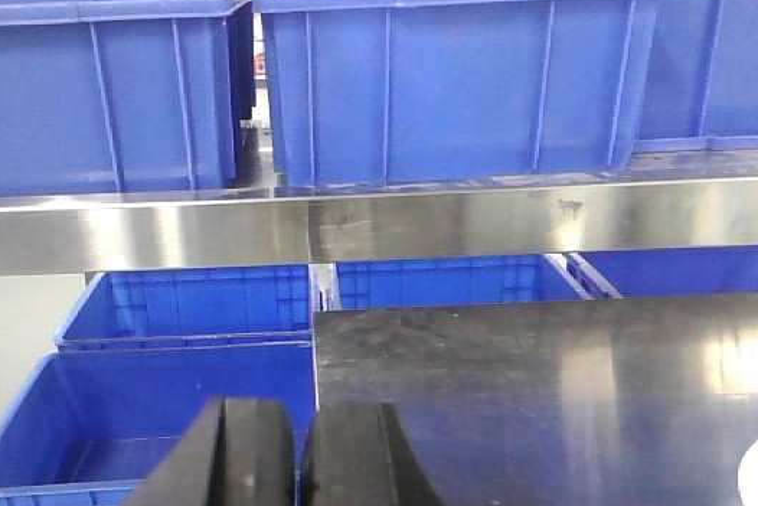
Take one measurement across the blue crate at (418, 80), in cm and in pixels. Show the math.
Real size ≈ 32.7 cm
Edge pixels: (270, 84), (645, 75)
Size in the image = √((645 - 270)² + (84 - 75)²) = 375 px
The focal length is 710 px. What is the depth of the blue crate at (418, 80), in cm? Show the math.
Depth = focal length × real size / size in the image = 710 × 32.7 / 375 = 61.9 cm
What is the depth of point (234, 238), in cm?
59.5
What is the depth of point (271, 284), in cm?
138.5
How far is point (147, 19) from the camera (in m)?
0.571
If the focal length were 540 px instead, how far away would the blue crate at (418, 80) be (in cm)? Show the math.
Depth = focal length × real size / size in the image = 540 × 32.7 / 375 = 47.1 cm
